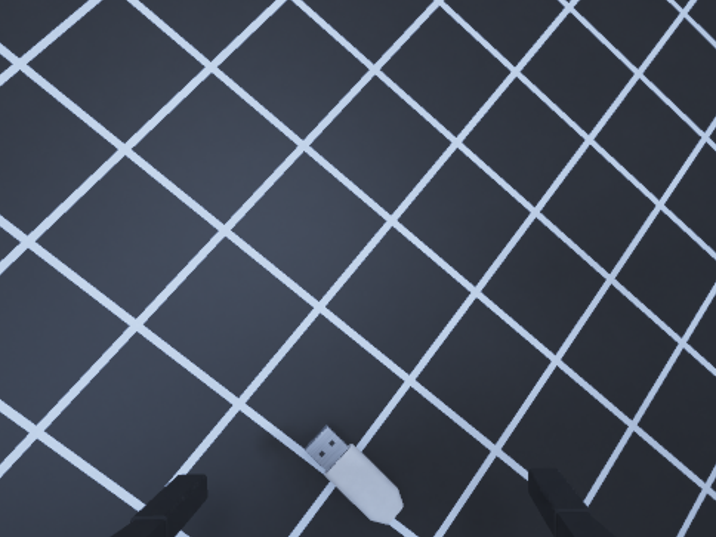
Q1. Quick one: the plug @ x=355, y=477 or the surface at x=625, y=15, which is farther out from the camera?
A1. The surface at x=625, y=15

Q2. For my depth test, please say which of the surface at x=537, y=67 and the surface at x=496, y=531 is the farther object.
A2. The surface at x=537, y=67

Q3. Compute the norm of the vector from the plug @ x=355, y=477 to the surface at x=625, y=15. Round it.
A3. 26 centimetres

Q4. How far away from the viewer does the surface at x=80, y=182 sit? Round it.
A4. 20 centimetres

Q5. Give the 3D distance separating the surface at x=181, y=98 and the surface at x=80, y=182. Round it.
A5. 5 centimetres

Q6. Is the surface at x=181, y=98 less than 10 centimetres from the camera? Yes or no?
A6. No

